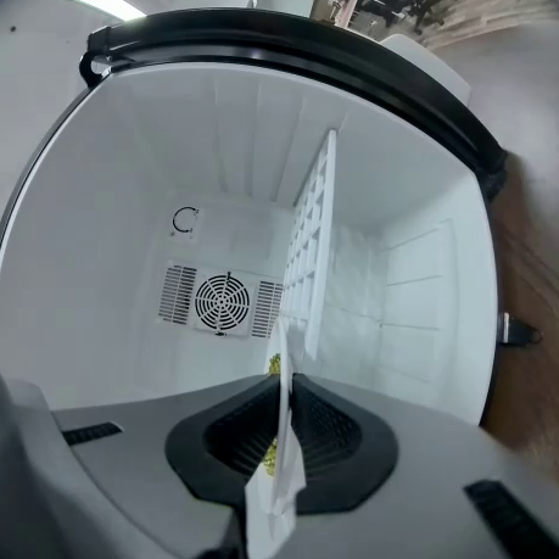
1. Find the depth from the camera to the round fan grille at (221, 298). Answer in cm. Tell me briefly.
The round fan grille at (221, 298) sits 26.5cm from the camera.
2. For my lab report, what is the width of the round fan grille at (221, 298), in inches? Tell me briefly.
Width-wise, the round fan grille at (221, 298) comes in at 3.3in.
